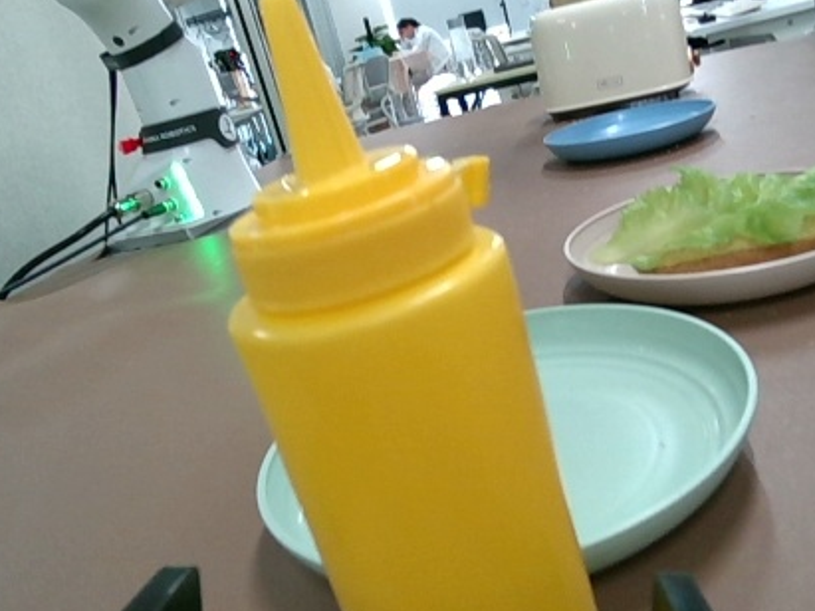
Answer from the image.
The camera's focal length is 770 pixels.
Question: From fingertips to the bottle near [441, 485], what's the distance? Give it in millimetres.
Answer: The fingertips are 60 millimetres from the bottle near [441, 485].

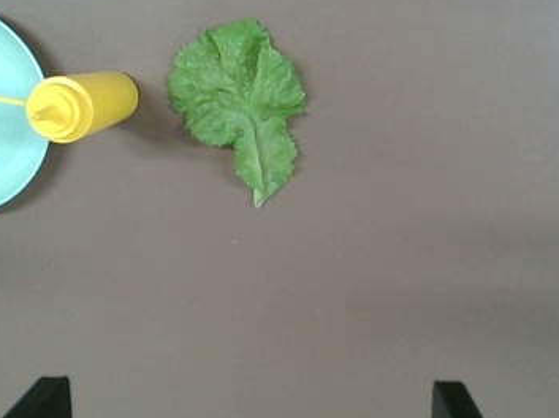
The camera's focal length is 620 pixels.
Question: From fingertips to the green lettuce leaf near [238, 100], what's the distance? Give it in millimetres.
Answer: The fingertips are 419 millimetres from the green lettuce leaf near [238, 100].

